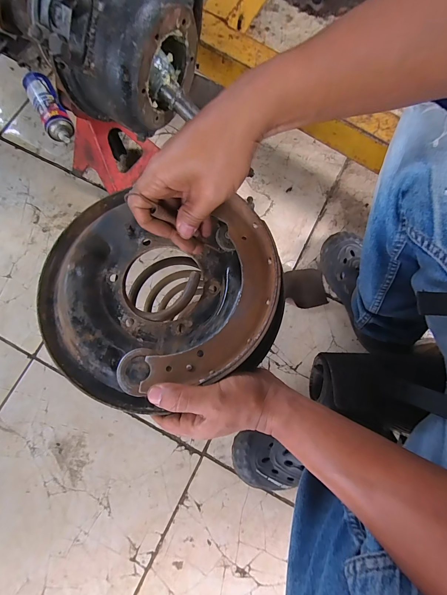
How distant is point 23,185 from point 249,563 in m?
0.937

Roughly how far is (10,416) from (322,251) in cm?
73.0

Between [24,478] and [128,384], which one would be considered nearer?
[128,384]

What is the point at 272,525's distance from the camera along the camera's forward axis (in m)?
0.538

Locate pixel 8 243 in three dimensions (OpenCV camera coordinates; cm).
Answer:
(-48.9, -12.3, 65.6)

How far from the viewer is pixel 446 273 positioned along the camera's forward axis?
0.985 ft

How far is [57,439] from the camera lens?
569mm

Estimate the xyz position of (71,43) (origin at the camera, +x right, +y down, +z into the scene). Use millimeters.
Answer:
(-164, -274, 311)

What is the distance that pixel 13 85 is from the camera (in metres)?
0.741

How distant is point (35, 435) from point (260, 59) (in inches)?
34.27

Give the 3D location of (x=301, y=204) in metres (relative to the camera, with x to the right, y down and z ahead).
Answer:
(0.189, -0.225, 0.697)

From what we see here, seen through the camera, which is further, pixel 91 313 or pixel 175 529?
pixel 175 529

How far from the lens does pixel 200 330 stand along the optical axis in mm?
315

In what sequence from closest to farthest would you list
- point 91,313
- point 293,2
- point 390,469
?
point 390,469, point 91,313, point 293,2

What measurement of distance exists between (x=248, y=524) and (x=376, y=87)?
665 millimetres

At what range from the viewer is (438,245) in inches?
11.52

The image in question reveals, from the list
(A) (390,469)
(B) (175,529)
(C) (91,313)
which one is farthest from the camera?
(B) (175,529)

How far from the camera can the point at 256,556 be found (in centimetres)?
52.8

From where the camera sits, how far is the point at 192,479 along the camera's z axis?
21.81 inches

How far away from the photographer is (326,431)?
242mm

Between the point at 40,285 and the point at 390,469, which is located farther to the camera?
the point at 40,285

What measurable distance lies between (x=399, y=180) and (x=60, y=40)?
1.254ft

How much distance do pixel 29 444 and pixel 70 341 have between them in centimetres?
41.8
